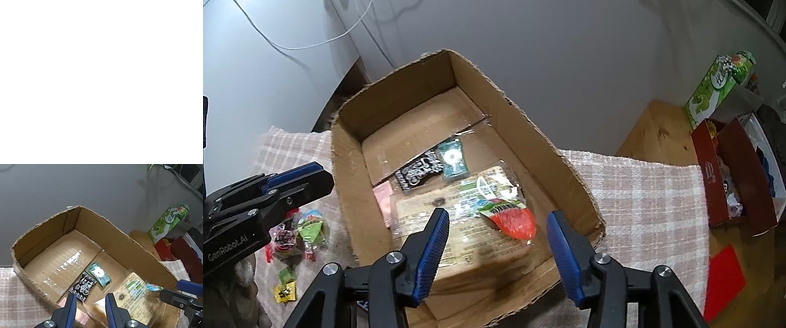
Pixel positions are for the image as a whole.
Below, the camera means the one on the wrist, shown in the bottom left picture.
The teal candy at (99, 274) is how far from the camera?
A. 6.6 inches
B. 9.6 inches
B. 9.6 inches
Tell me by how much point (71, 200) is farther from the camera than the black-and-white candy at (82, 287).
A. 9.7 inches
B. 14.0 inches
B. 14.0 inches
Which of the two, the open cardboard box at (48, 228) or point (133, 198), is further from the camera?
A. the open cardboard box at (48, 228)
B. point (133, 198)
B. point (133, 198)
